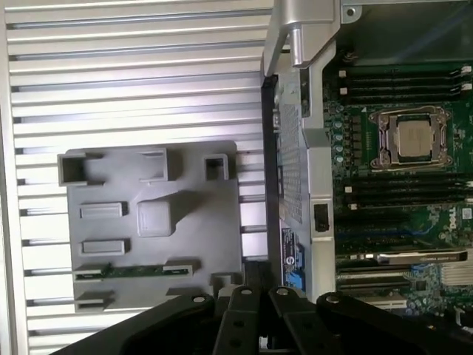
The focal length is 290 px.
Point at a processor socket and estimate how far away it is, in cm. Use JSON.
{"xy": [412, 133], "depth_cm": 34.6}
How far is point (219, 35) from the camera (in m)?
0.373
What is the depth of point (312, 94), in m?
0.219
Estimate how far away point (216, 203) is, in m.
0.370
